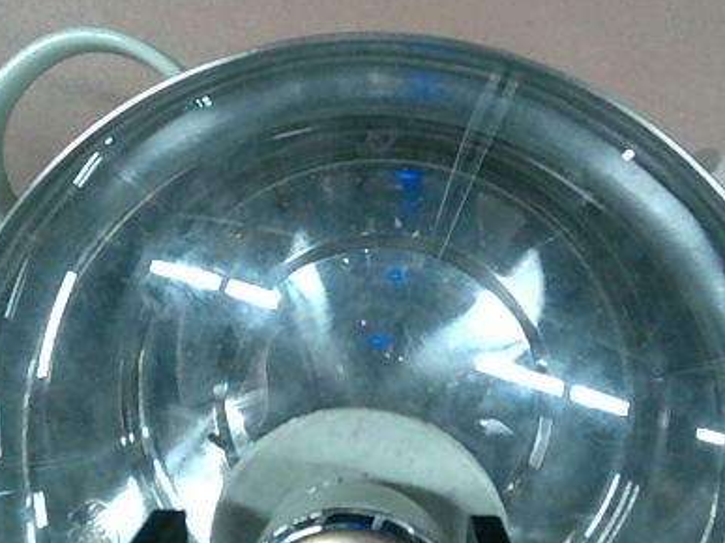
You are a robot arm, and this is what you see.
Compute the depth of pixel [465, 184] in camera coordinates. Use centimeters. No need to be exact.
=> ~20 centimeters.
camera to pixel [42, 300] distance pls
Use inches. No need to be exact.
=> ~8 inches.
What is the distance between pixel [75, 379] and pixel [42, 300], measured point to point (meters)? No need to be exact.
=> ~0.03 meters.
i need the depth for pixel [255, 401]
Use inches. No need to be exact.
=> ~9 inches.
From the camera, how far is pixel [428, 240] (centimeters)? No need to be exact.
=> ~21 centimeters.
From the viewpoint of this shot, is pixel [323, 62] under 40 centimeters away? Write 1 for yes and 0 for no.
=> 1
